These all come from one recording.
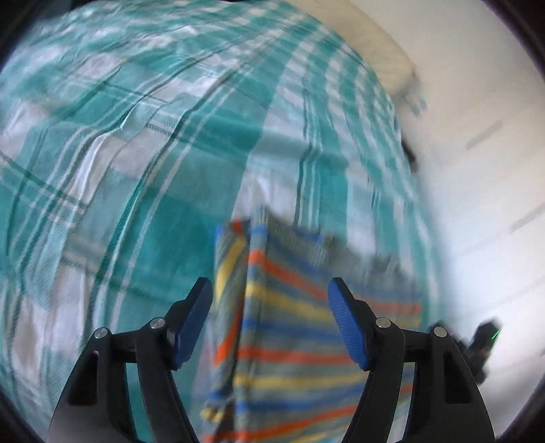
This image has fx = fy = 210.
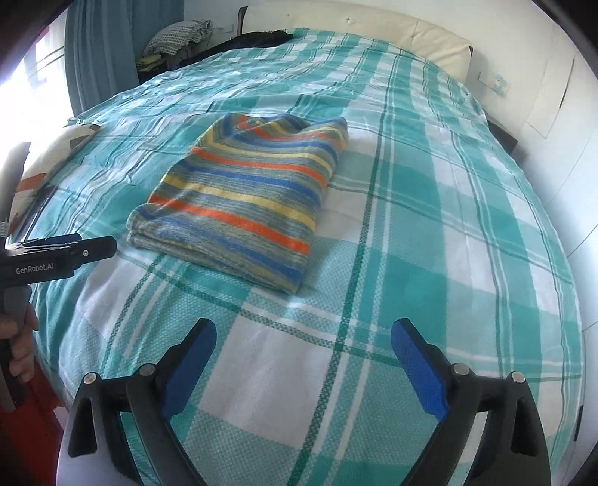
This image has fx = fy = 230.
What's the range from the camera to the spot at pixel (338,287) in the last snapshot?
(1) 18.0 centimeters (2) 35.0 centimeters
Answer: 1
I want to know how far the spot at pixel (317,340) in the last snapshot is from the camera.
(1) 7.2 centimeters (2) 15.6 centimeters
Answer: 2
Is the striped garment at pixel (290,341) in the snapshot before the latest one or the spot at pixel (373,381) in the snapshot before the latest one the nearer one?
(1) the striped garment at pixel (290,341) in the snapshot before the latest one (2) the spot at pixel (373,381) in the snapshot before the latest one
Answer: 2
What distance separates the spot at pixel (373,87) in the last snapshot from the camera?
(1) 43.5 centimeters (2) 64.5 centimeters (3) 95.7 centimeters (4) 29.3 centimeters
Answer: 2
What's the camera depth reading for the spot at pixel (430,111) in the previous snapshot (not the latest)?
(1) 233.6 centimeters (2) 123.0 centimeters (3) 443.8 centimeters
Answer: 2
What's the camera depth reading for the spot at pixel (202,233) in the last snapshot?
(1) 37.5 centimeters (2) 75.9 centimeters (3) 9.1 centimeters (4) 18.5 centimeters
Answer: 4
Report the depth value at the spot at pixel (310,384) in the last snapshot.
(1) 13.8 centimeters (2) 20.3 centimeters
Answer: 1
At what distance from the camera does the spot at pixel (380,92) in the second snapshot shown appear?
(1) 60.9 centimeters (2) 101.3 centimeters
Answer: 1
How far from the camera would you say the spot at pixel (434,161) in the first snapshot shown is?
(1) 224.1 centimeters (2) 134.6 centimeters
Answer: 2
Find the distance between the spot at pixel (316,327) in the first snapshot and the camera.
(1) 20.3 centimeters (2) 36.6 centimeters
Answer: 1
